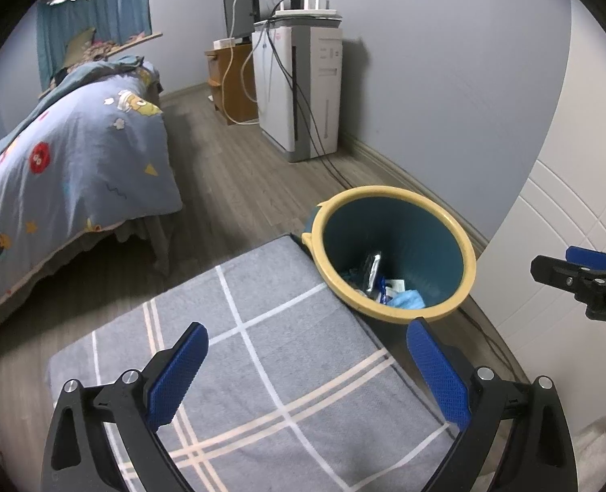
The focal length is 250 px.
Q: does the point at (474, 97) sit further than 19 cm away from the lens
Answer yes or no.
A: yes
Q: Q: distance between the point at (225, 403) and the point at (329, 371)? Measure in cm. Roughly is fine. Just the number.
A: 13
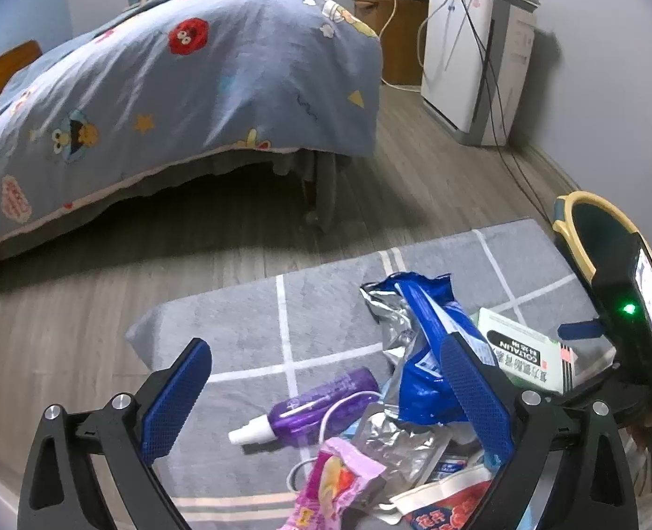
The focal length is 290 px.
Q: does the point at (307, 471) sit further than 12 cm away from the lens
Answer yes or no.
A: yes
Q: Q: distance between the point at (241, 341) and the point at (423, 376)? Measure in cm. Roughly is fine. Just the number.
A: 17
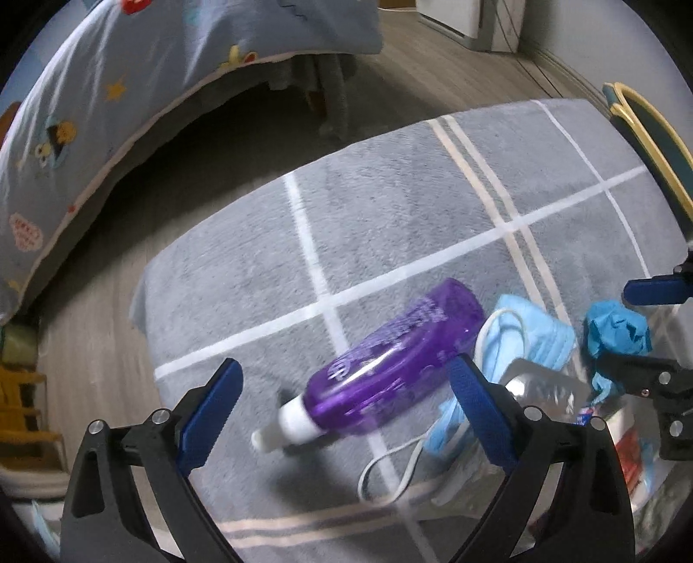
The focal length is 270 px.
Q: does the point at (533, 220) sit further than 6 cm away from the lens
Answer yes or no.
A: yes
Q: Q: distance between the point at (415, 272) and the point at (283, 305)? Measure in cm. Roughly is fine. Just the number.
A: 8
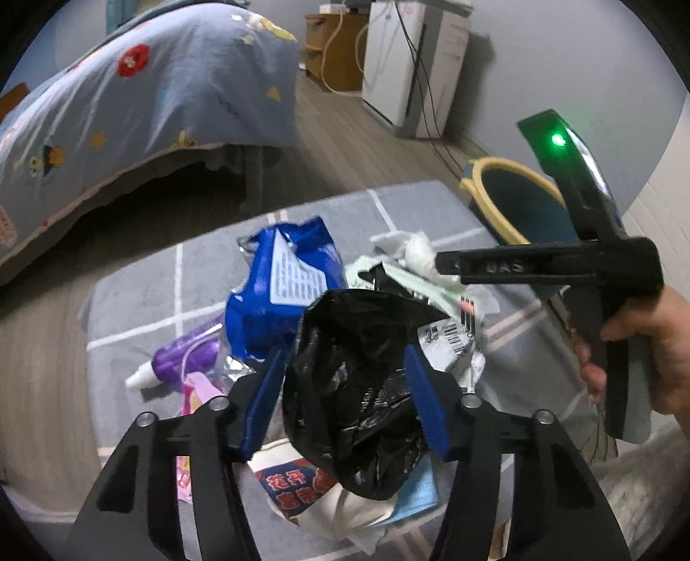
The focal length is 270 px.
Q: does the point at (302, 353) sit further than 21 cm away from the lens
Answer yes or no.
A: no
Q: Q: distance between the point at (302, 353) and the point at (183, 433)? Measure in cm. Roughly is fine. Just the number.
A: 5
